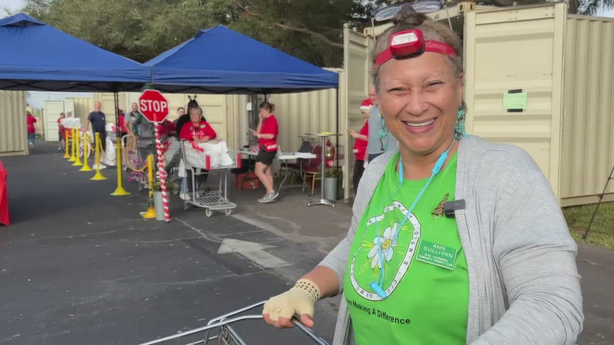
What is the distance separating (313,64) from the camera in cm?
1764

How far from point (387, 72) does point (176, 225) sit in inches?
266

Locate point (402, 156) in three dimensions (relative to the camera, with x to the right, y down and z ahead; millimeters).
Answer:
(279, -47, 1610)

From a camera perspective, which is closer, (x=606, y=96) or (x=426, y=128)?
(x=426, y=128)

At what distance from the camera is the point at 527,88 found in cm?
693

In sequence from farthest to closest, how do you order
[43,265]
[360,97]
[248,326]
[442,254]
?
[360,97]
[43,265]
[248,326]
[442,254]

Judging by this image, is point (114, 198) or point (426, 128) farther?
point (114, 198)

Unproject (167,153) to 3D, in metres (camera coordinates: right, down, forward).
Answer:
(-2.46, -0.33, 9.72)

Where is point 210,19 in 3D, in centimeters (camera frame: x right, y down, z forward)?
(-257, -407, 1472)

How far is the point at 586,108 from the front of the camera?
743 cm

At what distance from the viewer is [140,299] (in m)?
4.73

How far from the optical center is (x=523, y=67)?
6.95 metres

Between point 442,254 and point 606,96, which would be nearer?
point 442,254

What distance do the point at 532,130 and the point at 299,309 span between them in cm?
611

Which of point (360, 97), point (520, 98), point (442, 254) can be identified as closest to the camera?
point (442, 254)

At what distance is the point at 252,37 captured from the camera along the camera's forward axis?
14.9 m

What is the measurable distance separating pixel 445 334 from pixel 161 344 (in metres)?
2.67

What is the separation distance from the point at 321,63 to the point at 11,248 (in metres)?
12.5

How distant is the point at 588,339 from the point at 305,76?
6.05 meters

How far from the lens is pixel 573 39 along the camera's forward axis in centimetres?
707

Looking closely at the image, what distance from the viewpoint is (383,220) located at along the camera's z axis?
155 centimetres

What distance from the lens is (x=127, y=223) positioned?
8.03 metres

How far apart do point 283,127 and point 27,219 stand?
243 inches
